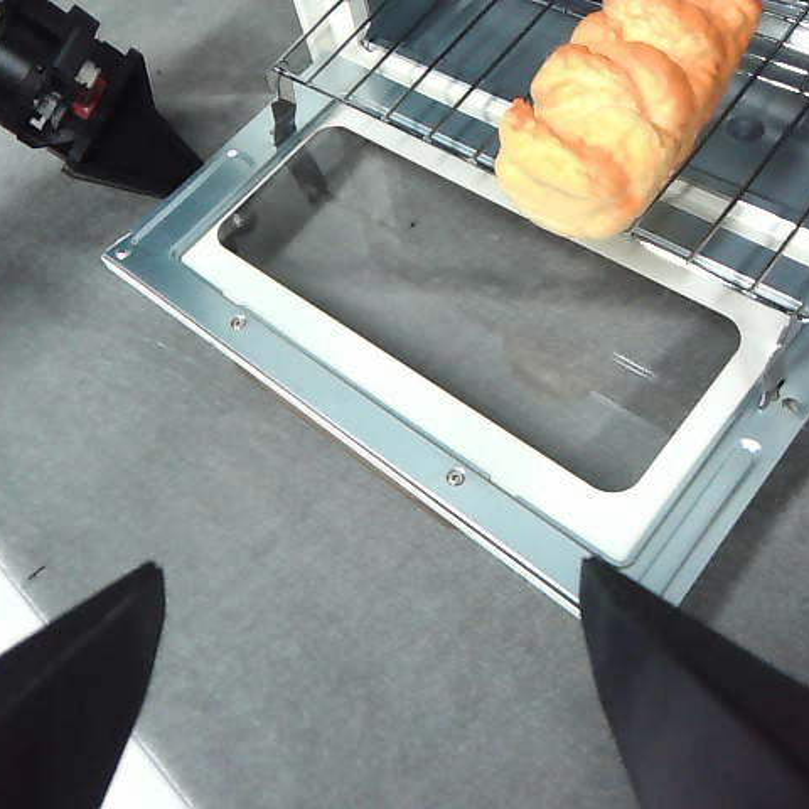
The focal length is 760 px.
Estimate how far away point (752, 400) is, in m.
0.28
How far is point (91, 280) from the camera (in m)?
0.41
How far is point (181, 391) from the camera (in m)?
0.37
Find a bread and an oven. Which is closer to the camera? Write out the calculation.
Bread: at (624, 96), depth ≈ 24.6 cm
Oven: at (580, 400), depth ≈ 32.8 cm
Comparison: 24.6 < 32.8
Closer: bread
